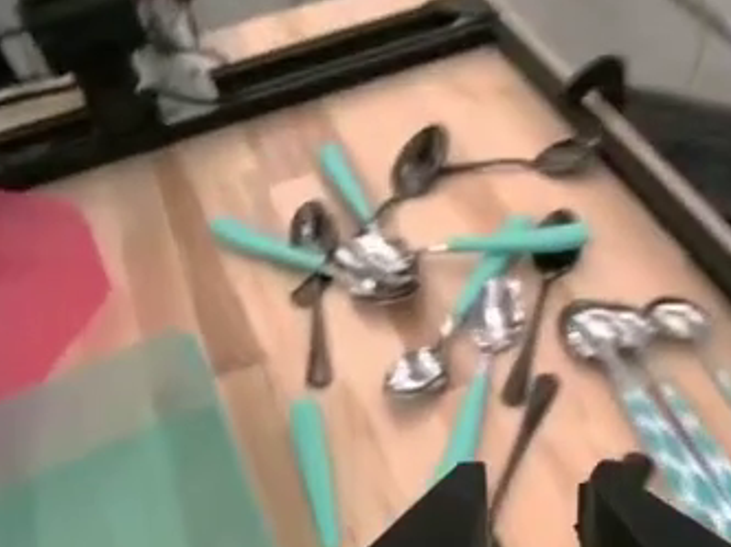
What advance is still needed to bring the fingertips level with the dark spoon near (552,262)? 0.440 m
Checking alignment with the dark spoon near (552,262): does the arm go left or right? Right
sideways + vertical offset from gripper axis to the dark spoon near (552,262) 0.052 m to the right, then 0.057 m down
